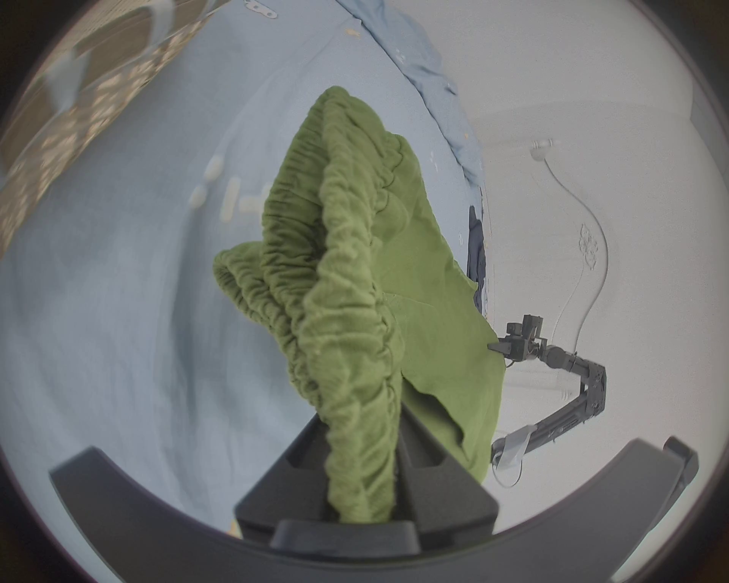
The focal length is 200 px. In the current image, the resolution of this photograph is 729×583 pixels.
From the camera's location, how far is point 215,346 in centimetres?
8.8

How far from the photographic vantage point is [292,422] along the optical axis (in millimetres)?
120

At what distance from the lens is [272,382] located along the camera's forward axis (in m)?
0.11

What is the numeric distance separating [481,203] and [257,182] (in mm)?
1171

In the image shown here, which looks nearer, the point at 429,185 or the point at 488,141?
the point at 429,185

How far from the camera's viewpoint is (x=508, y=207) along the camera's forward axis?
892 millimetres

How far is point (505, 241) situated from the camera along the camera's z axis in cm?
88.7

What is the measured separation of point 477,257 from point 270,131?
748 millimetres

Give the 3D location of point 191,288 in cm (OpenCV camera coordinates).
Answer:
(-8.6, -0.2, 7.9)

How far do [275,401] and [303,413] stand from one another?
28 mm

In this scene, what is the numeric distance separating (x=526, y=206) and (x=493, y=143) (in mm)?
599

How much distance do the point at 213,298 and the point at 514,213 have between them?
4.146 feet

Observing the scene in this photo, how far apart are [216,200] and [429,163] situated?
405 mm

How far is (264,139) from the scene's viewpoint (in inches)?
4.05

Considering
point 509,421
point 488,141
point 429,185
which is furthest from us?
point 488,141

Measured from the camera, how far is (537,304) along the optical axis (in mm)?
742

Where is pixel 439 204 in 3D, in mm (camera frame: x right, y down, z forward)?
(156, -182, 374)

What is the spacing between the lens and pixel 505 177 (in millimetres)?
909

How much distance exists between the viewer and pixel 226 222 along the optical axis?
9.1 centimetres

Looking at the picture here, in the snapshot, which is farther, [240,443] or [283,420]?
[283,420]

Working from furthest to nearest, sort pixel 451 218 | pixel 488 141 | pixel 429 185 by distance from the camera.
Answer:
1. pixel 488 141
2. pixel 451 218
3. pixel 429 185

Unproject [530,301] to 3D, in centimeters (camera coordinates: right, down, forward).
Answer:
(79.5, 4.8, 76.9)

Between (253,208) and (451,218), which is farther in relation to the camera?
(451,218)
